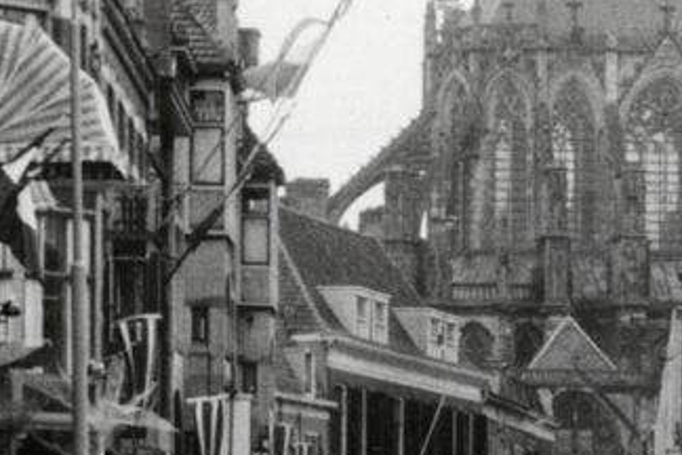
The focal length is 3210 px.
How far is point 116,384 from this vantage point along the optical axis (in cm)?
4476

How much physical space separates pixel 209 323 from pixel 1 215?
3559 cm

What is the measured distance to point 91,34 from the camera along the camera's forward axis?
2156 inches

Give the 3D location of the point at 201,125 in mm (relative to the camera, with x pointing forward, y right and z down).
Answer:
(77598, -3362, -2452)

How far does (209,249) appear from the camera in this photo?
75360 millimetres

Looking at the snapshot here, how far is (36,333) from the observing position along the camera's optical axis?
4923 cm

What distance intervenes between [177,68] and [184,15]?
535 centimetres

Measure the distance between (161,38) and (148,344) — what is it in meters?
22.1

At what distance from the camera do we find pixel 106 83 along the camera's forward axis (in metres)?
57.9

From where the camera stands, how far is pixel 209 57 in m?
77.8

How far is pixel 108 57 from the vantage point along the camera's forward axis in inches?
2322

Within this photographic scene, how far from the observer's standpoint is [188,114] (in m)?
75.9

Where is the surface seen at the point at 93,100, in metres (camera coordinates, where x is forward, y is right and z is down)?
(33.52, -2.56, -1.32)

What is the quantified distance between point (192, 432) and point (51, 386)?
23699 millimetres

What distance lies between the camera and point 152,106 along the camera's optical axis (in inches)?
2706

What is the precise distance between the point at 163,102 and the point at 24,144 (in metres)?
35.6

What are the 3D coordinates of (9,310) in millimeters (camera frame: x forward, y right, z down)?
(37981, -3897, 981)
